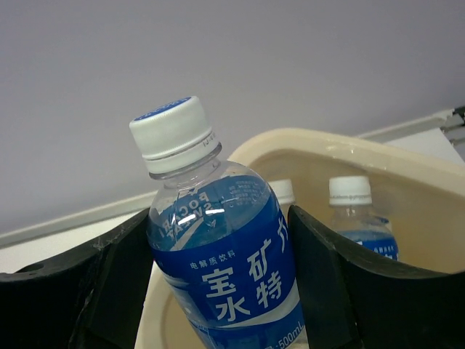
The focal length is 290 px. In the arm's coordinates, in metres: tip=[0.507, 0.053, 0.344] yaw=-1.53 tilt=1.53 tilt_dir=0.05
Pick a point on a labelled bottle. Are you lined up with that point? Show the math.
Labelled bottle: pixel (216, 230)
Going straight down, the gripper lands at: (223, 213)
Gap right in the picture ≈ 0.009 m (measured parallel to the ground, though from here the point appears left of the landing spot)
Gap up in the picture ≈ -0.027 m
Picture right, in the arm's axes = (cos(yaw), sin(yaw)) = (cos(-1.53), sin(-1.53)) = (0.041, -0.999)
Picture up, in the arm's axes = (-sin(yaw), cos(yaw)) = (0.999, 0.041)
Move = gap right * picture right + gap up * picture up = 0.009 * (0.041, -0.999) + (-0.027) * (0.999, 0.041) = (-0.027, -0.010) m
New position = tip + move = (0.507, 0.053) + (-0.027, -0.010) = (0.480, 0.043) m
Distance to move = sqrt((-0.027)^2 + (-0.010)^2) = 0.029 m
Lined up (within 0.02 m)? 0.029 >= 0.02, so no
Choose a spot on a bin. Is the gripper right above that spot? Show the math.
Bin: pixel (417, 189)
Going straight down, the gripper lands at: (223, 213)
Gap right in the picture ≈ 0.110 m
Gap up in the picture ≈ 0.030 m
Picture right, in the arm's axes = (cos(yaw), sin(yaw)) = (cos(-1.53), sin(-1.53)) = (0.041, -0.999)
Picture up, in the arm's axes = (-sin(yaw), cos(yaw)) = (0.999, 0.041)
Move = gap right * picture right + gap up * picture up = 0.110 * (0.041, -0.999) + 0.030 * (0.999, 0.041) = (0.034, -0.109) m
New position = tip + move = (0.507, 0.053) + (0.034, -0.109) = (0.541, -0.056) m
Distance to move = sqrt(0.034^2 + (-0.109)^2) = 0.114 m
Lined up (within 0.02 m)? 0.114 >= 0.02, so no
